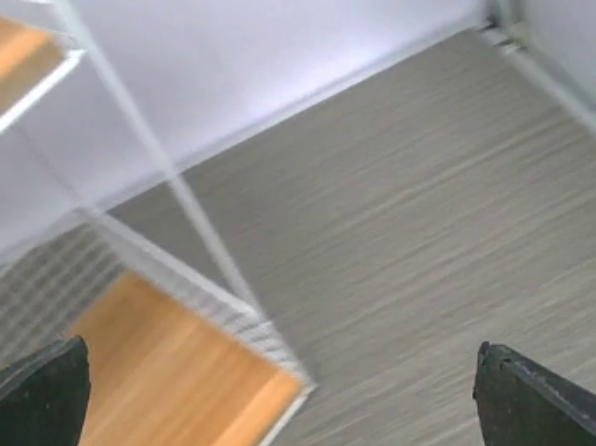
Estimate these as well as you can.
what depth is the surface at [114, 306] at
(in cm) Estimated at 48.7 centimeters.
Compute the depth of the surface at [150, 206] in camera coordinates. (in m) Somewhere near 0.569 meters.
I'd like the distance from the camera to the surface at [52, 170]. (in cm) Roughly 57.7 centimeters from the viewpoint.
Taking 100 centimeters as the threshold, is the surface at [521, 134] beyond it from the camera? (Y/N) N
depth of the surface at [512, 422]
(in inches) I'd say 4.8 inches.
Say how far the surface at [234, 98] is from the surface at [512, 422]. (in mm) It comes to 509 millimeters.
